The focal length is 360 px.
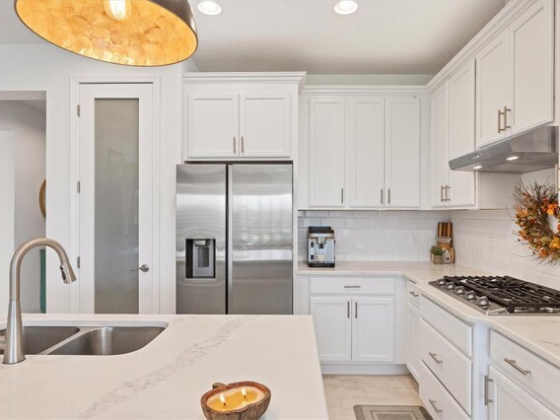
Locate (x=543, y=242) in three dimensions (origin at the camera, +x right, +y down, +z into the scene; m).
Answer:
(1.49, 0.18, 1.98)

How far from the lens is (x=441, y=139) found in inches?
114

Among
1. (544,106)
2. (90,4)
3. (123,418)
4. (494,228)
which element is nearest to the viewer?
(123,418)

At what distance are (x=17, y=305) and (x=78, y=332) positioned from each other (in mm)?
453

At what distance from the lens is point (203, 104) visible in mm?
2987

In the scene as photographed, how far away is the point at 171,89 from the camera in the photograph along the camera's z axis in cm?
292

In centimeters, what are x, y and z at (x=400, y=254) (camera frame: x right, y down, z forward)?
(118, 44, 348)

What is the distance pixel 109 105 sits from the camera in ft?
9.66

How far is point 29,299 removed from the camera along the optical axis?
15.4 ft

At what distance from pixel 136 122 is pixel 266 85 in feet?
3.60

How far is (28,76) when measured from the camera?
2.96 meters

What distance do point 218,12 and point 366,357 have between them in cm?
284

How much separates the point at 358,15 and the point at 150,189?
201 centimetres

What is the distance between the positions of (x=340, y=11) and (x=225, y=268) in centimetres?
197

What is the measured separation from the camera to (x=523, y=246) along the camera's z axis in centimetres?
236

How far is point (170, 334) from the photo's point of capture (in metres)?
1.44

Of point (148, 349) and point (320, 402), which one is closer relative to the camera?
point (320, 402)

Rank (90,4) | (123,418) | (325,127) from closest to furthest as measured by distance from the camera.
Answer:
1. (123,418)
2. (90,4)
3. (325,127)

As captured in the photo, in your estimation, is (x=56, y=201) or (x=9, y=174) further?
(x=9, y=174)

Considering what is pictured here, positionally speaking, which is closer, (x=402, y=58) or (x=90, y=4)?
(x=90, y=4)

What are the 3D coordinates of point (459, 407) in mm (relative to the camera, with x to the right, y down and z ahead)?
(922, 1012, 1811)

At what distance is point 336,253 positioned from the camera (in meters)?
3.51

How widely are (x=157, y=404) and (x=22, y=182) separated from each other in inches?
186
